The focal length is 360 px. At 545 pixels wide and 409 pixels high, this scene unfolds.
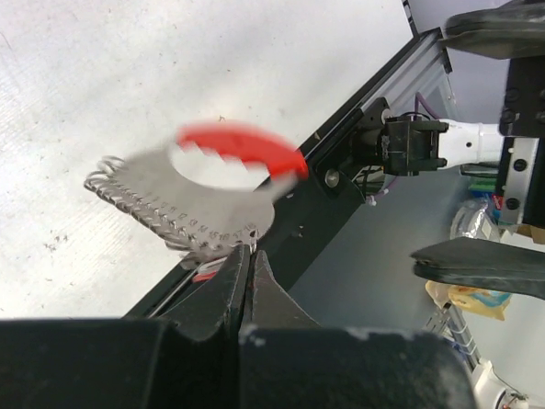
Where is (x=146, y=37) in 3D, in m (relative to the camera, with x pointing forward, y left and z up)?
(0.402, 0.141, 0.187)

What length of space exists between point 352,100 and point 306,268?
286mm

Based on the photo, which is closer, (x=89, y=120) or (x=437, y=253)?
(x=437, y=253)

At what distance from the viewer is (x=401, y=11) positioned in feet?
2.123

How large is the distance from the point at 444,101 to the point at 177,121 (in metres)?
0.576

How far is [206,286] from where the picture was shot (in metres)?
0.099

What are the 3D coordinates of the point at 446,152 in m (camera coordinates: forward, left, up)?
(0.478, -0.227, 0.068)

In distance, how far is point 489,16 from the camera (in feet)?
0.416

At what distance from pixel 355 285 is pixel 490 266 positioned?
0.536m

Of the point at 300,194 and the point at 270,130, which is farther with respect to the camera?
the point at 300,194

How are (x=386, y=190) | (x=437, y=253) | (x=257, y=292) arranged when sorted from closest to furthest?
(x=257, y=292) < (x=437, y=253) < (x=386, y=190)

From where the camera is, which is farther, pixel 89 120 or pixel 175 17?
pixel 175 17

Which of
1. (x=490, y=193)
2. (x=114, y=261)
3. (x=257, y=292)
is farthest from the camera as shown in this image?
(x=490, y=193)

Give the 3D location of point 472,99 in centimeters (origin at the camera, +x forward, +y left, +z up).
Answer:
(75.9, -41.4, 21.6)

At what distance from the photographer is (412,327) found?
0.791 metres

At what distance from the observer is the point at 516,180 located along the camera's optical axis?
184 millimetres

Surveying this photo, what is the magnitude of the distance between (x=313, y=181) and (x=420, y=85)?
12.41 inches

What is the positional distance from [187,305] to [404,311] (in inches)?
30.37

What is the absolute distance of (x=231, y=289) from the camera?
0.097 meters

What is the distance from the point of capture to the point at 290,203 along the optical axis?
551 millimetres

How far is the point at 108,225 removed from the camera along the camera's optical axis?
15.81 inches

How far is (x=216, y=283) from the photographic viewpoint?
10.1cm

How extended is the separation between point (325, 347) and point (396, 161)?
50.2 cm
